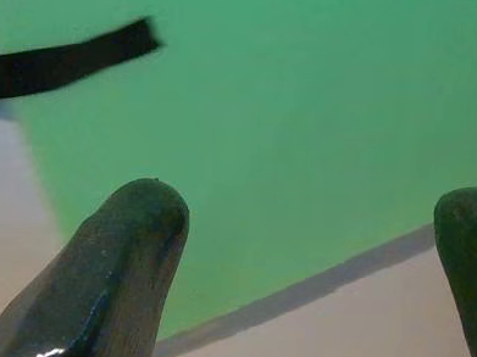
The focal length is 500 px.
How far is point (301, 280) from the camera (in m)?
0.310
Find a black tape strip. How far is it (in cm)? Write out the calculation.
Location: (11, 70)
Edge pixels: (13, 52), (22, 97)
Size in the image = √((22 - 13)² + (97 - 52)²) = 46 px
Real size ≈ 1.5 cm
Distance = focal length × real size / size in the image = 500 × 1.5 / 46 = 16.3 cm
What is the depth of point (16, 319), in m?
0.061
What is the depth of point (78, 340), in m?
0.058
